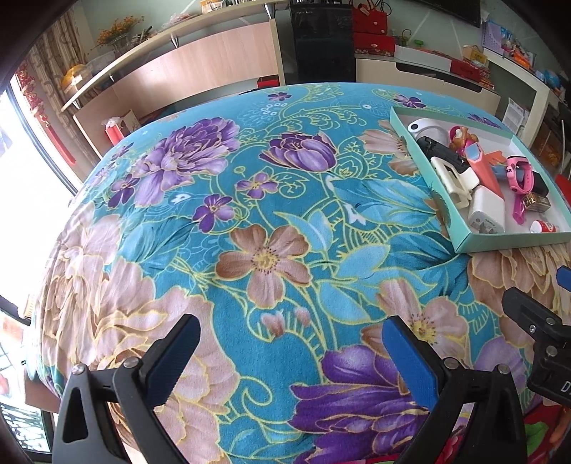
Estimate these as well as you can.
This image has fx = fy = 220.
- pixel (314, 255) observed depth: 7 inches
- camera-to-pixel (278, 405) distance: 5 inches
- Distance (pixel (463, 285), pixel (428, 101)): 15 inches
- range pixel (278, 405) to pixel (314, 255): 4 inches
- estimated depth of pixel (428, 101): 12 inches
- depth reading for pixel (206, 429): 4 inches
- viewer distance to pixel (463, 285): 5 inches
